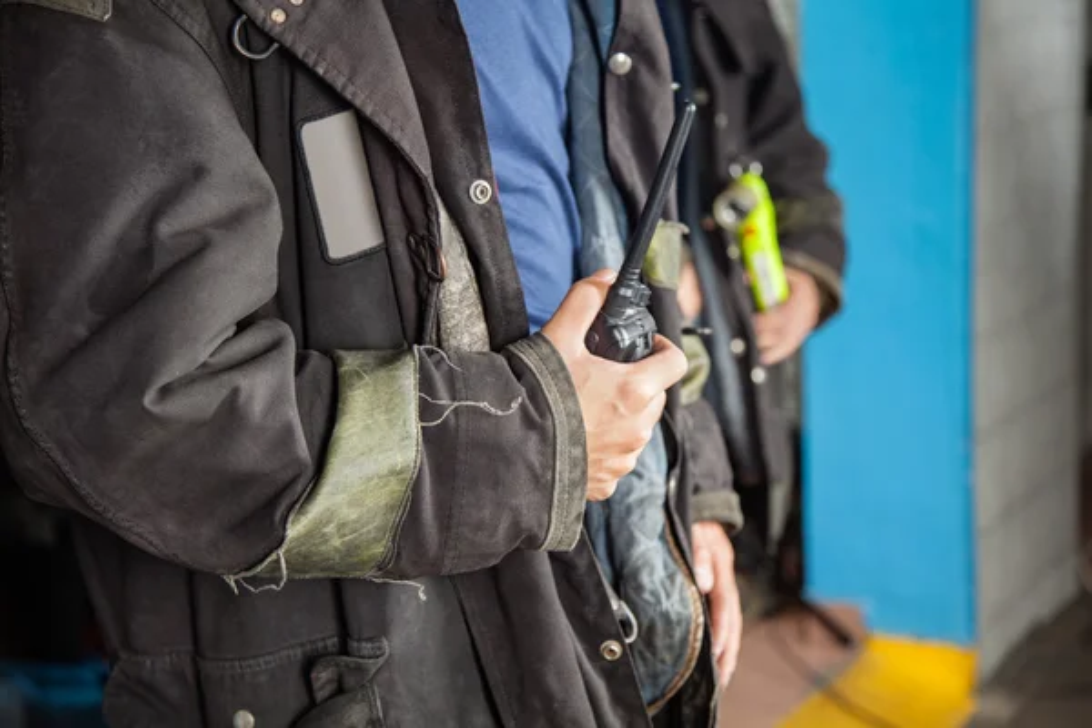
Operator: Can you estimate how far the blank name tag located at (x=341, y=186) is from the black walkie talkie located at (x=628, y=286), in metres? Tell me briefly.
Robot: 0.21 m
Operator: Tell me how long the blank name tag located at (x=341, y=186) is, end to end. Report lengths in metres. Tell me briefly.
Robot: About 0.10 m.
